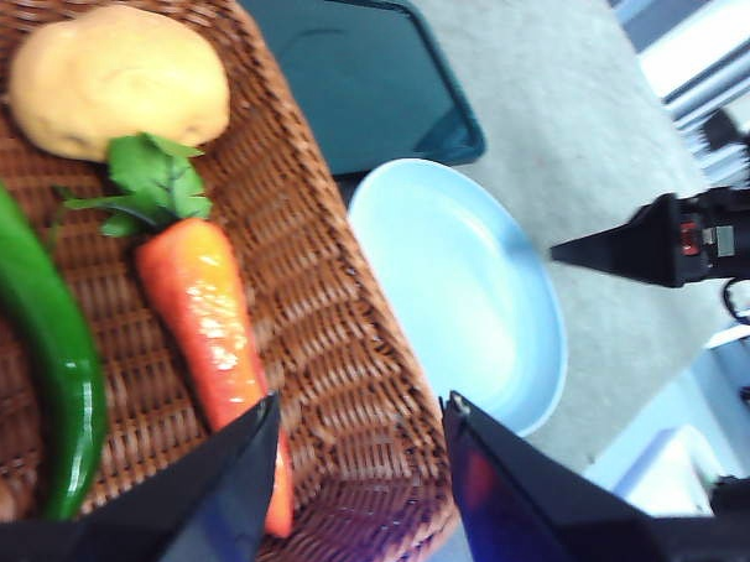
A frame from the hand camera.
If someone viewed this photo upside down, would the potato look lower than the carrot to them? yes
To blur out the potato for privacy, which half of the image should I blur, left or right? left
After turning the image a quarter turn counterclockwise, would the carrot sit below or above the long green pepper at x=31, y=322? above
